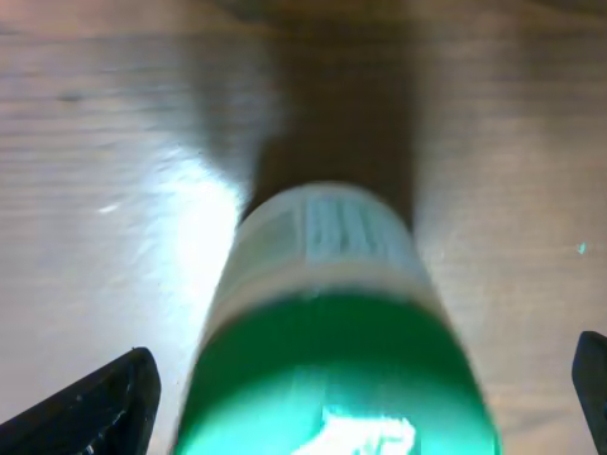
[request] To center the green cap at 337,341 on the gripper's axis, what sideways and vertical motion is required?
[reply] Left by 0.3 centimetres, then up by 2.2 centimetres.
